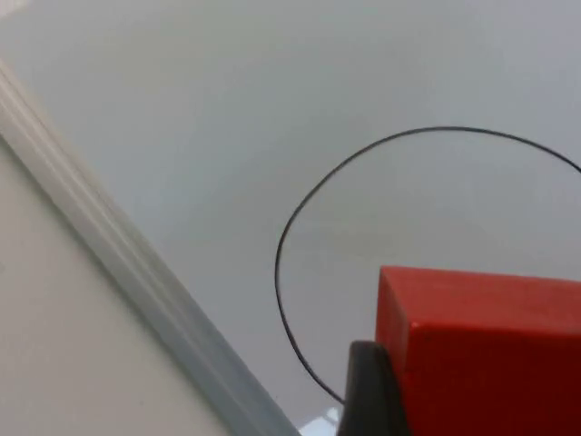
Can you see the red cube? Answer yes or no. Yes
